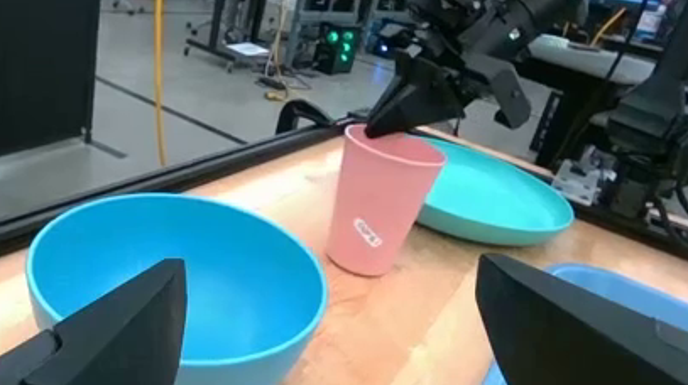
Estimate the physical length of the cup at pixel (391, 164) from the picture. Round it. About 0.12 m
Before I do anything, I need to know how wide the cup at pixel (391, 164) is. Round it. About 0.06 m
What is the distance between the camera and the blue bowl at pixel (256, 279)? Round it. About 0.34 m
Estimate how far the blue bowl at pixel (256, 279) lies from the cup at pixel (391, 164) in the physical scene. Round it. About 0.14 m
